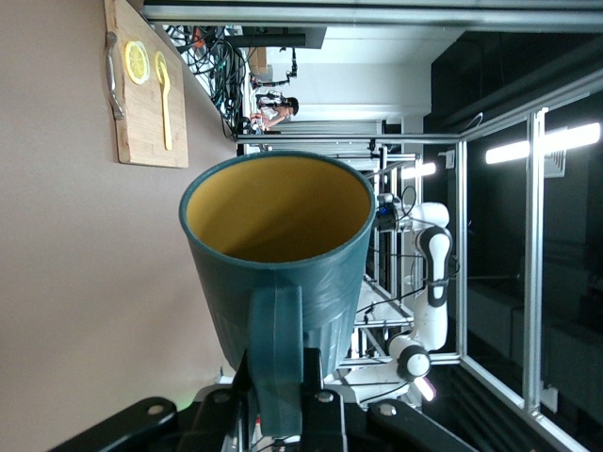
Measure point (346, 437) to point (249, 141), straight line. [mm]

About 1840 mm.

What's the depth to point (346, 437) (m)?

About 0.096 m.

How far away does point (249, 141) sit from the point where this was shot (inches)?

About 72.5 in.

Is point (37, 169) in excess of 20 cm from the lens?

Yes.

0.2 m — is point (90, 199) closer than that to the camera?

No.

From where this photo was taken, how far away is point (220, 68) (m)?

About 1.285 m.

